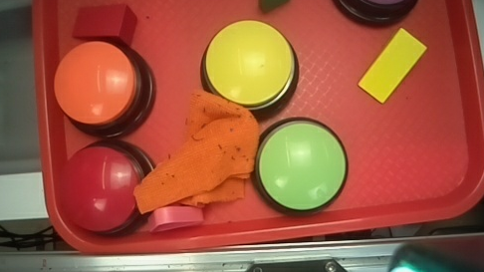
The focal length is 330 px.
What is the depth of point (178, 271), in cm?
28.6
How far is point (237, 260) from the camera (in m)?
0.284
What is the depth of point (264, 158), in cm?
27.3
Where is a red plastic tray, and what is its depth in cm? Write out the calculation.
Pixel: (419, 147)
Opposite edges: (38, 99), (482, 70)
Apparent span = sqrt((482 - 38)**2 + (99 - 70)**2) = 445 px
Actual span ~ 40.9 cm
Distance = focal length * actual span / apparent span = 330 * 40.9 / 445 = 30.3 cm
